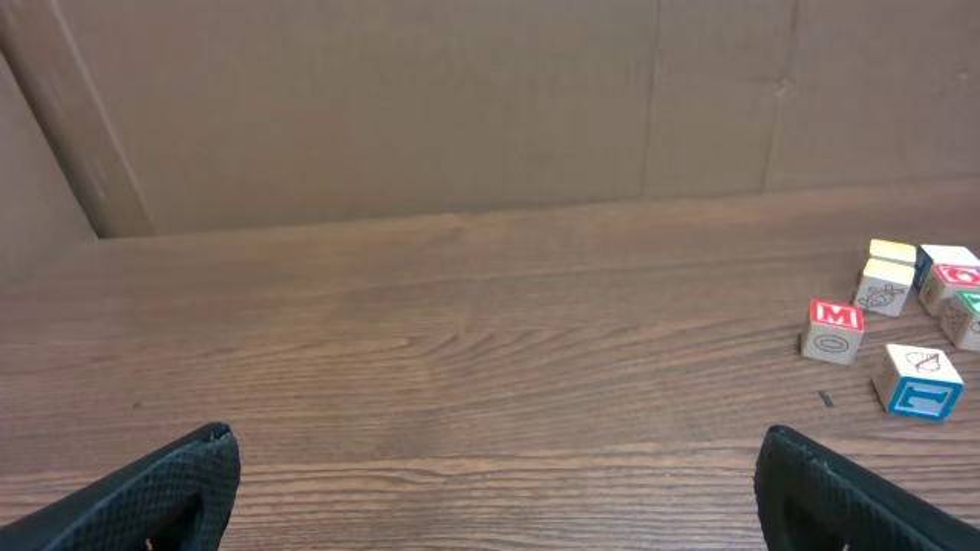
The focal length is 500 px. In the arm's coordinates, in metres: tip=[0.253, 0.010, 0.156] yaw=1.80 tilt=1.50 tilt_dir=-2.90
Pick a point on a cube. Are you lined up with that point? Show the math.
Cube: at (885, 276)
Where the gripper would land if lowered vertically: below the image
Gap right in the image ≈ 0.291 m
Gap up in the image ≈ 0.260 m
Image right, in the arm's axes = (cos(yaw), sin(yaw)) = (cos(1.80), sin(1.80)) = (-0.227, 0.974)
Image up, in the arm's axes = (-sin(yaw), cos(yaw)) = (-0.974, -0.227)
Move = gap right × image right + gap up × image up = 0.291 × (-0.227, 0.974) + 0.260 × (-0.974, -0.227) = (-0.319, 0.224) m
New position = tip + move = (0.253, 0.010) + (-0.319, 0.224) = (-0.066, 0.234) m
Distance to move = √((-0.319)² + 0.224²) = 0.390 m
Lined up (within 0.02 m)? 0.390 ≥ 0.02, so no
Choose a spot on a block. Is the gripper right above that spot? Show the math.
Block: at (916, 380)
Where the gripper would land if lowered vertically: below the image
Gap right in the image ≈ 0.238 m
Gap up in the image ≈ 0.153 m
Image right, in the arm's axes = (cos(yaw), sin(yaw)) = (cos(1.80), sin(1.80)) = (-0.227, 0.974)
Image up, in the arm's axes = (-sin(yaw), cos(yaw)) = (-0.974, -0.227)
Move = gap right × image right + gap up × image up = 0.238 × (-0.227, 0.974) + 0.153 × (-0.974, -0.227) = (-0.203, 0.197) m
New position = tip + move = (0.253, 0.010) + (-0.203, 0.197) = (0.050, 0.207) m
Distance to move = √((-0.203)² + 0.197²) = 0.283 m
Lined up (within 0.02 m)? 0.283 ≥ 0.02, so no
